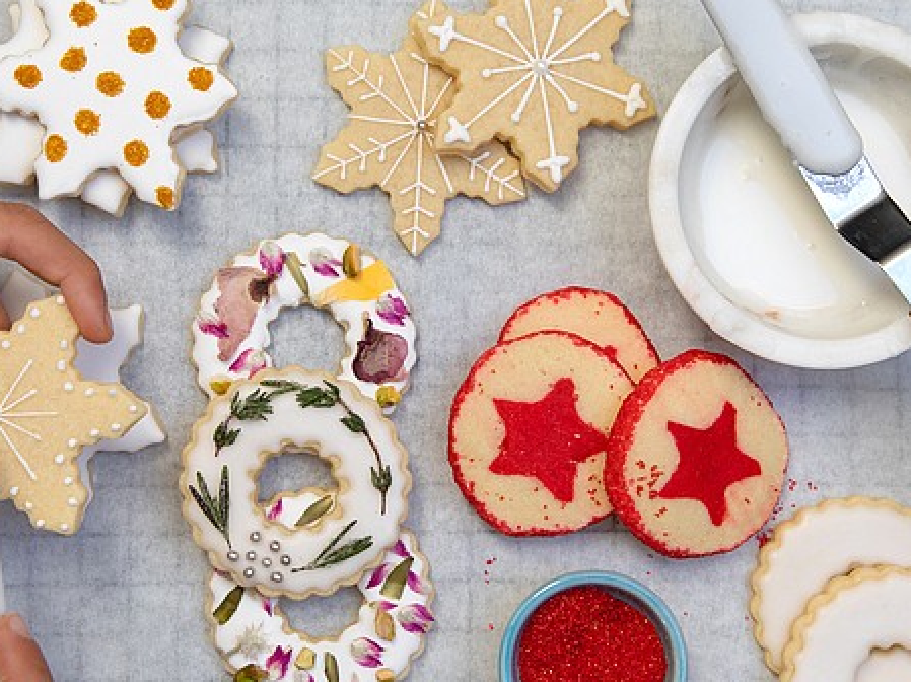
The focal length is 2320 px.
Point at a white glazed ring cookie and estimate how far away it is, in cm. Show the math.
Pixel: (311, 530)
Edge pixels: (193, 431), (396, 536)
Apparent size = √((396 − 193)² + (536 − 431)²) = 229 px
Real size ≈ 7.0 cm
Depth = focal length × real size ÷ apparent size = 2320 × 7.0 ÷ 229 = 70.9 cm
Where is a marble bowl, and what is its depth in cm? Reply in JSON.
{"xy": [780, 220], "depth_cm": 72.8}
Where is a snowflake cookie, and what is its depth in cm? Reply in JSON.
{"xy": [9, 413], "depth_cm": 69.5}
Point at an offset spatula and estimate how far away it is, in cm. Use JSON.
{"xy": [909, 273], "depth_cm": 69.6}
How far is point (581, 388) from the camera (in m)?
0.719
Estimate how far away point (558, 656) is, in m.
0.715
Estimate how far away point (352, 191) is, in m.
0.735
